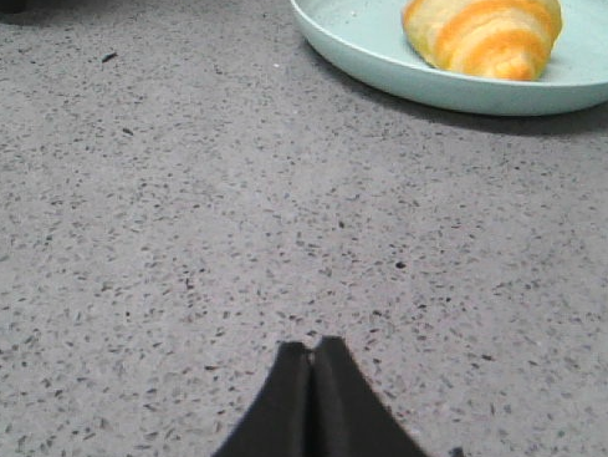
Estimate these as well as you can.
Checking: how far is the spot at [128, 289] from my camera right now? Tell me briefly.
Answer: I'd estimate 18.5 cm.
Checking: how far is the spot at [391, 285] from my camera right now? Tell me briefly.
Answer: I'd estimate 19.5 cm.
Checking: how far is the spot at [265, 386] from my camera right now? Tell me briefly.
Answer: I'd estimate 9.5 cm.
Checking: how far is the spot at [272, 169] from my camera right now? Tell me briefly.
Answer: I'd estimate 24.2 cm.
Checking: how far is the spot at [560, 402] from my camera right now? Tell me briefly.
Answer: I'd estimate 16.5 cm.
